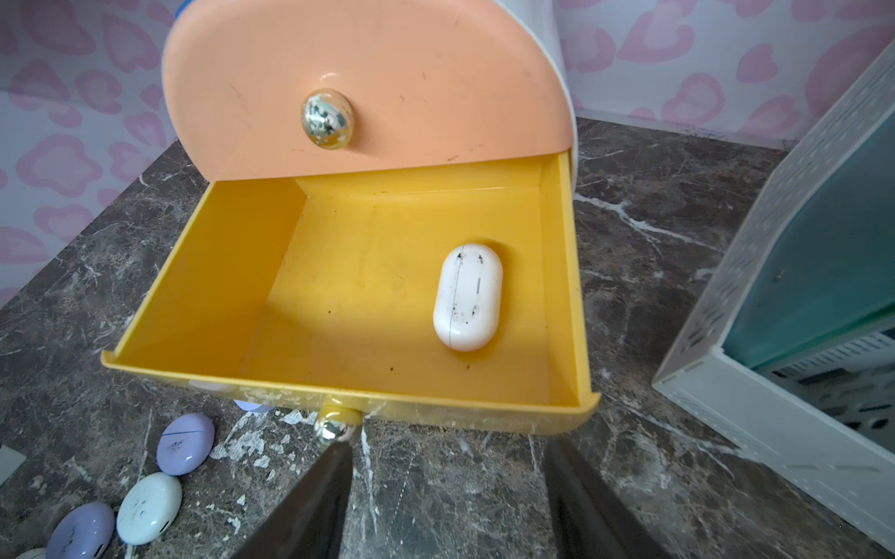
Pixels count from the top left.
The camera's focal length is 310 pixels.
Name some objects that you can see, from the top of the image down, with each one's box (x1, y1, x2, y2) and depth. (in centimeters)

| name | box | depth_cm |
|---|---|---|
| white capsule-shaped object | [434, 244, 503, 351] | 18.0 |
| purple round disc | [157, 413, 214, 476] | 28.7 |
| white round disc | [116, 472, 182, 545] | 26.7 |

